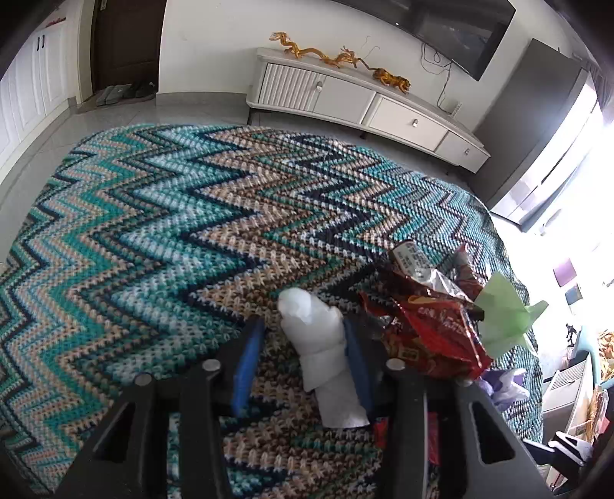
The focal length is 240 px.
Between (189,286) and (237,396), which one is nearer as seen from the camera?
(237,396)

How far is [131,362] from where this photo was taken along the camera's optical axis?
0.294 feet

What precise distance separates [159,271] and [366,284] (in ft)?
0.44

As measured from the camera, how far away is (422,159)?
4.884 feet

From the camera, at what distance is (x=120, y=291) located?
10.6 centimetres

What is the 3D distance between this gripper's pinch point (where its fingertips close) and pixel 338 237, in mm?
69

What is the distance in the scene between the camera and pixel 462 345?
77 millimetres

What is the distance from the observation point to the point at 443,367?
80mm

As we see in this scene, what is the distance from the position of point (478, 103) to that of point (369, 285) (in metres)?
2.16

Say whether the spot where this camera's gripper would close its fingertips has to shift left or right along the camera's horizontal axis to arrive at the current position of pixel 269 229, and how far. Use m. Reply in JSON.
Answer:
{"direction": "left", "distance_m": 0.023}

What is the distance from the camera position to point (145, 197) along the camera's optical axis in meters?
0.14

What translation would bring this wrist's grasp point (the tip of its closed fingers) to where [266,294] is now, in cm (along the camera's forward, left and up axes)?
(0.3, 2.1, 1.4)

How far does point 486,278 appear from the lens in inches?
8.11

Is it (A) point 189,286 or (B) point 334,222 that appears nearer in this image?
(A) point 189,286

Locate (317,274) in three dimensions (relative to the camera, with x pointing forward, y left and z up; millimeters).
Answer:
(150, -8, -10)

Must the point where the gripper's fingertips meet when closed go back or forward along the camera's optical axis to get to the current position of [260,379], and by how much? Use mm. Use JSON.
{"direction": "back", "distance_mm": 23}

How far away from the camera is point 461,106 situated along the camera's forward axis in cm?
125.6

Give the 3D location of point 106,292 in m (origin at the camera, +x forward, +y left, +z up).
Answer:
(0.102, 0.117, -0.020)

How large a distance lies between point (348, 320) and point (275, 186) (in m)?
0.12

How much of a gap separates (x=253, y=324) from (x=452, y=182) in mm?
1915

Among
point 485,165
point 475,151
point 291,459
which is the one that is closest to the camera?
point 291,459

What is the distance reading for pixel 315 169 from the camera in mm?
205

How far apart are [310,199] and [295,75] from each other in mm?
1068

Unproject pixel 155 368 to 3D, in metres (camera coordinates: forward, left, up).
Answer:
(0.093, 0.075, -0.056)

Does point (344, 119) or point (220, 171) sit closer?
point (220, 171)

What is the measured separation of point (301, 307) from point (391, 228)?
123 millimetres

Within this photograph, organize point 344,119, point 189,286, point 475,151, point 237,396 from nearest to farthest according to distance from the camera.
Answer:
point 237,396
point 189,286
point 344,119
point 475,151
